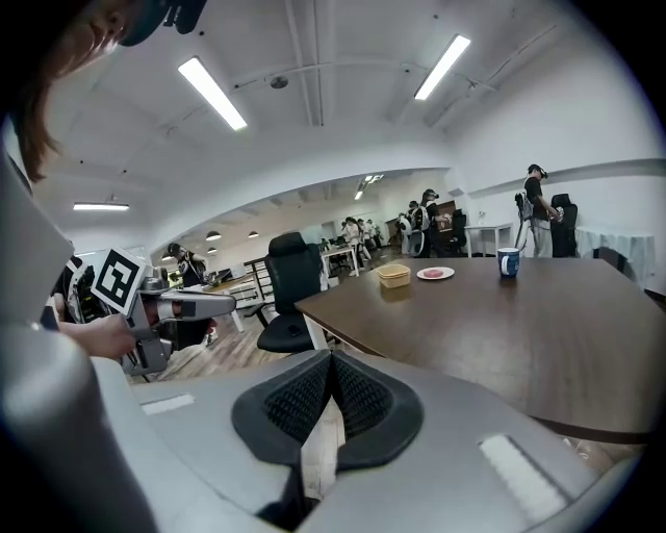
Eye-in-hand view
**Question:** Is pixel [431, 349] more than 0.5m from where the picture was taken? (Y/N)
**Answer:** N

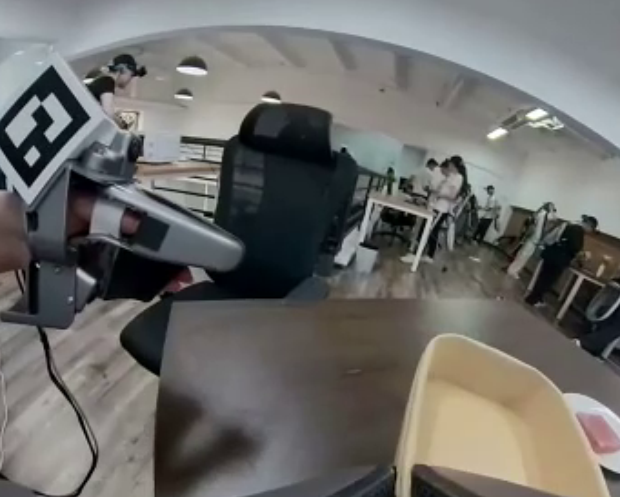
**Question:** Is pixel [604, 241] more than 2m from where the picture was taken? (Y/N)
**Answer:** Y

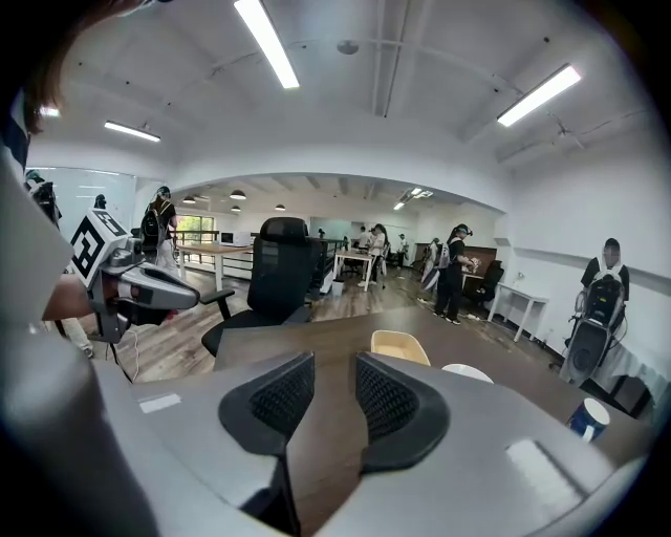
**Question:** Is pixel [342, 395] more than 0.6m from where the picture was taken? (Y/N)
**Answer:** N

